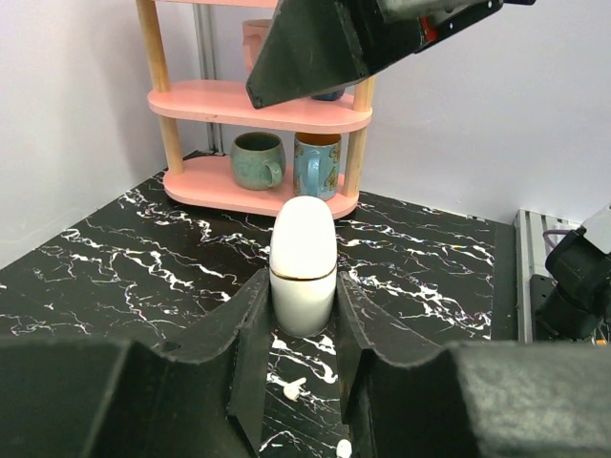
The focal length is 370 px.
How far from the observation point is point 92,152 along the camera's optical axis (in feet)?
2.164

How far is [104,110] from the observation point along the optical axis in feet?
2.160

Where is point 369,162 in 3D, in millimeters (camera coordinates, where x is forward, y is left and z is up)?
(827, -140, 155)

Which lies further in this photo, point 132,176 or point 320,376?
point 132,176

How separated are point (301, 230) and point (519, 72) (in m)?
0.698

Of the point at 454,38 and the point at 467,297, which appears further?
the point at 454,38

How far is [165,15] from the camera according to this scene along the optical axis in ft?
2.354

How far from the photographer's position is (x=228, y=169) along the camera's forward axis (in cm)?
78.6

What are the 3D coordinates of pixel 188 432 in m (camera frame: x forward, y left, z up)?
(0.052, 0.017, -0.028)

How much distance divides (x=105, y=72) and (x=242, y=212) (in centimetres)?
33.8

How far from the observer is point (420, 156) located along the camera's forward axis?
782mm

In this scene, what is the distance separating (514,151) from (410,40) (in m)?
0.639

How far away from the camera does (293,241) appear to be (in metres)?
0.118

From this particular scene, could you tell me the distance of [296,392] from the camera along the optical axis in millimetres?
429

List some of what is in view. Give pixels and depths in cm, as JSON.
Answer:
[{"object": "case", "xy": [303, 252], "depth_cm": 11.7}]

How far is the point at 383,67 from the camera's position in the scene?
0.199 metres

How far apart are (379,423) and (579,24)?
2.491 ft
